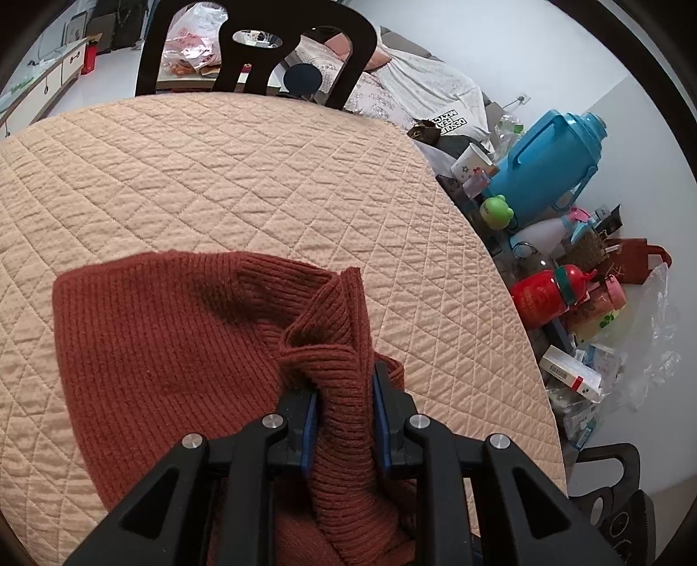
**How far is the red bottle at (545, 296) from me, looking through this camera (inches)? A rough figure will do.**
approx. 12 inches

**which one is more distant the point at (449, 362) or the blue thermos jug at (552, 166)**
the blue thermos jug at (552, 166)

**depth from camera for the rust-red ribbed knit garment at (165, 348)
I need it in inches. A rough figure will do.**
approx. 4 inches

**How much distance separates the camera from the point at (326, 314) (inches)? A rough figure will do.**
approx. 4 inches

